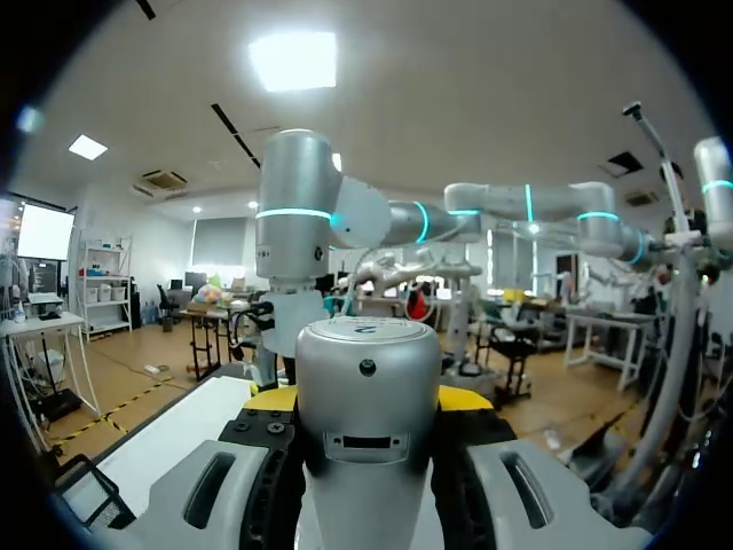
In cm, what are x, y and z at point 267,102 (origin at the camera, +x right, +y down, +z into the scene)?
(-95.4, -165.1, 160.3)

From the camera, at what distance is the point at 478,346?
241.3 cm

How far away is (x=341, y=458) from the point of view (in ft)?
0.22

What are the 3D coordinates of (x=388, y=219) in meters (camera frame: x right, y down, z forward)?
(0.025, -0.097, 0.357)

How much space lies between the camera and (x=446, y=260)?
197.2 cm

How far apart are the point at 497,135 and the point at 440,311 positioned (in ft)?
12.26

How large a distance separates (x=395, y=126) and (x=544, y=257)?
177.59 inches

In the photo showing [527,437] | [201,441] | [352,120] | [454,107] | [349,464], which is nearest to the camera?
[349,464]

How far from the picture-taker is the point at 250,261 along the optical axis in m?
4.68

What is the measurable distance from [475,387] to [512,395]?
1.747 feet

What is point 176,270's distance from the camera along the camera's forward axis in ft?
13.43

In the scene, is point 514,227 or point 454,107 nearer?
point 454,107

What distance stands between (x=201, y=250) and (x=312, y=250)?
5580mm

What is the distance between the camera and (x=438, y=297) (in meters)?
5.28

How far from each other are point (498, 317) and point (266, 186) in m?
2.38

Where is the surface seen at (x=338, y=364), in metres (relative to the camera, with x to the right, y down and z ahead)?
(-0.010, 0.024, 0.069)

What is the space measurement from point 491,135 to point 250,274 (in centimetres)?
489.2

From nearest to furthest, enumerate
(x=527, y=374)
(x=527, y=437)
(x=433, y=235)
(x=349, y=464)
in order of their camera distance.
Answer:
(x=349, y=464) → (x=433, y=235) → (x=527, y=437) → (x=527, y=374)

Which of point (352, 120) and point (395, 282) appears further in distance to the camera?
point (352, 120)

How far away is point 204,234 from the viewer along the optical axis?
4.39m

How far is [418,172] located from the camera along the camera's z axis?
3188mm

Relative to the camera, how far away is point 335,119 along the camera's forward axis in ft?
6.61
